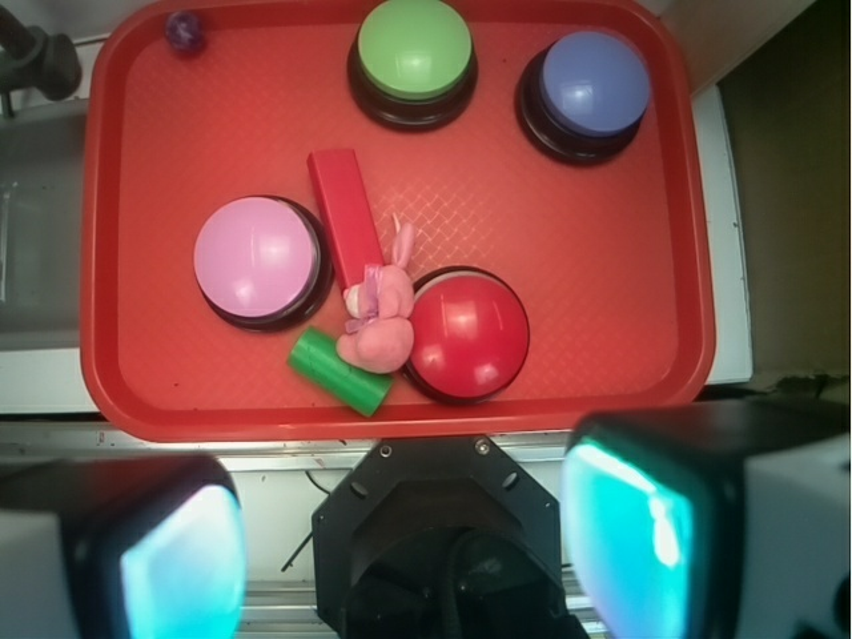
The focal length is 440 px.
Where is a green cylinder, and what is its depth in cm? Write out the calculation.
Pixel: (340, 372)
Edge pixels: (296, 342), (382, 400)
Size in pixels = √((382 − 296)² + (400 − 342)²) = 104 px
Physical size ≈ 6.0 cm
Depth = focal length × physical size / size in pixels = 440 × 6.0 / 104 = 25.4 cm
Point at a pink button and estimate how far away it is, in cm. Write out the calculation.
Pixel: (256, 257)
Edge pixels: (260, 196), (260, 329)
Size in pixels = 329 − 196 = 133 px
Physical size ≈ 7.8 cm
Depth = focal length × physical size / size in pixels = 440 × 7.8 / 133 = 25.8 cm
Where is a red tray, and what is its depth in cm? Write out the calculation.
Pixel: (135, 401)
Edge pixels: (84, 220), (704, 220)
Size in pixels = 704 − 84 = 620 px
Physical size ≈ 40.9 cm
Depth = focal length × physical size / size in pixels = 440 × 40.9 / 620 = 29.0 cm
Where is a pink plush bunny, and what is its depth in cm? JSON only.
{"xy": [376, 326], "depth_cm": 22.8}
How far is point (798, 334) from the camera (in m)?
0.265
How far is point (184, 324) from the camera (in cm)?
28.3
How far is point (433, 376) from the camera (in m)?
0.251
